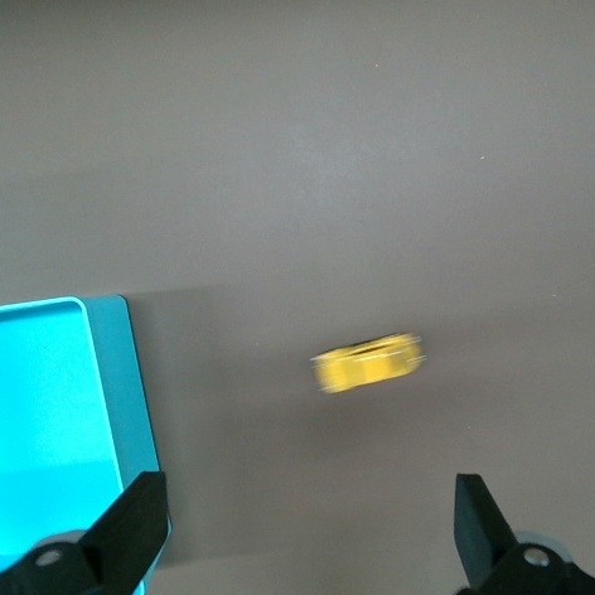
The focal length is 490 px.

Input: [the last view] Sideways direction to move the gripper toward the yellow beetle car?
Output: right
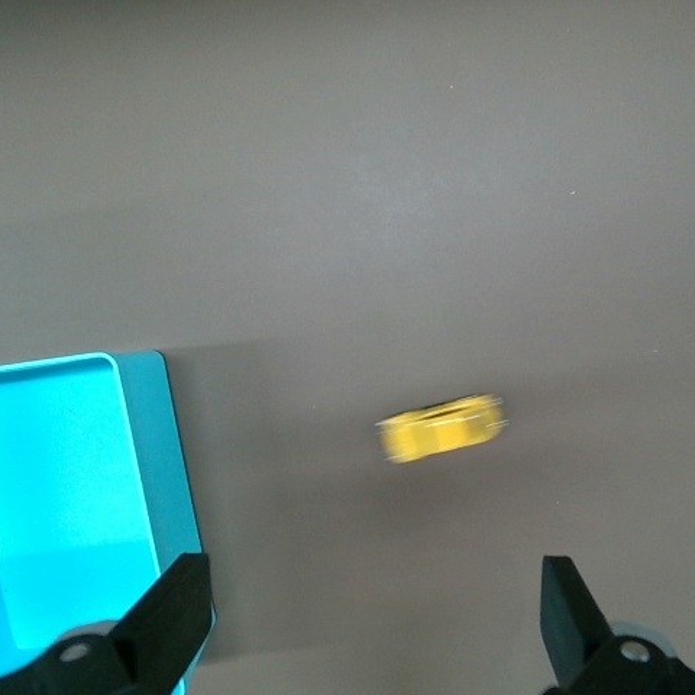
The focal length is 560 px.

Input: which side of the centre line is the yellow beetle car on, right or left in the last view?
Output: right
